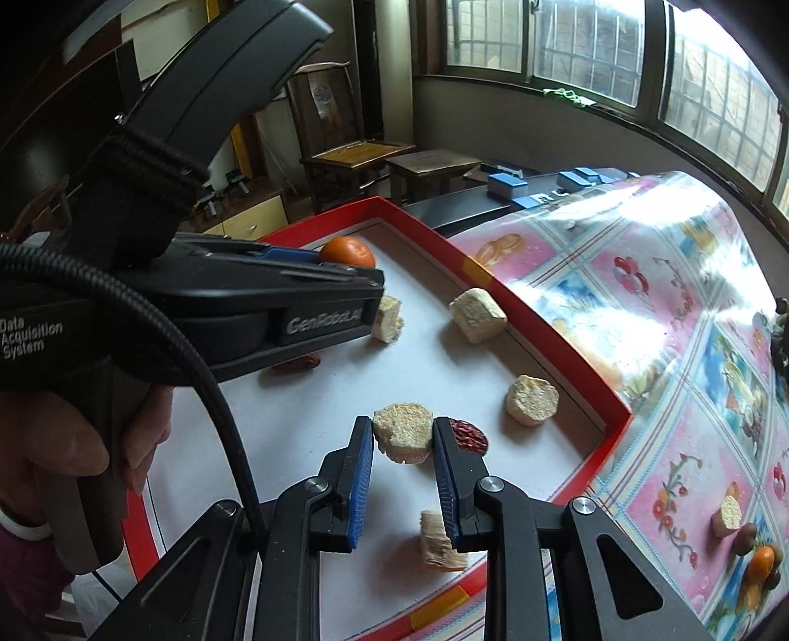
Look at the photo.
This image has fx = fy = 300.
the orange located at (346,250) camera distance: 16.1 centimeters
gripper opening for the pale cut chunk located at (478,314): 2.6 centimeters
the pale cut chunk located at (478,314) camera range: 16.8 centimeters
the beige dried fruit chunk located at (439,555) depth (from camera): 9.6 centimeters
